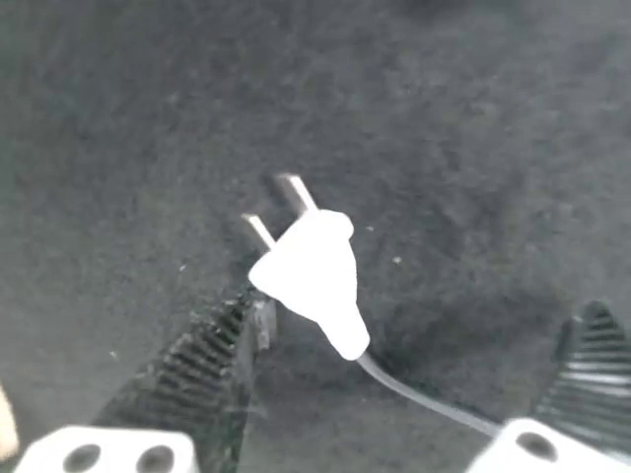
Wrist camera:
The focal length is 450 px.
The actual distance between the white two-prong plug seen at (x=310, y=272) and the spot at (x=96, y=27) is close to 68 millimeters.
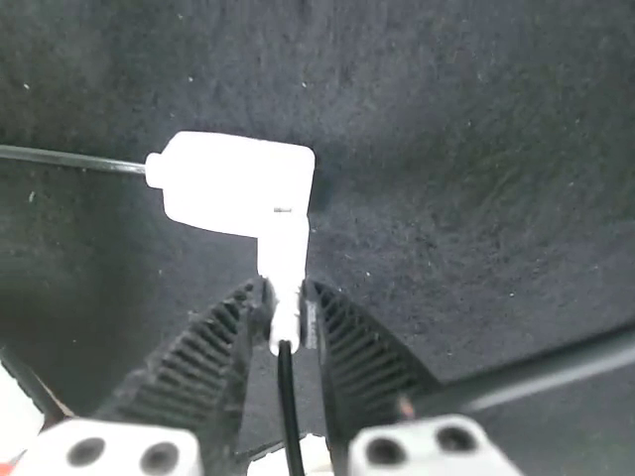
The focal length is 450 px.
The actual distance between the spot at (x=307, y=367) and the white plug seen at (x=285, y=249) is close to 102 millimeters.
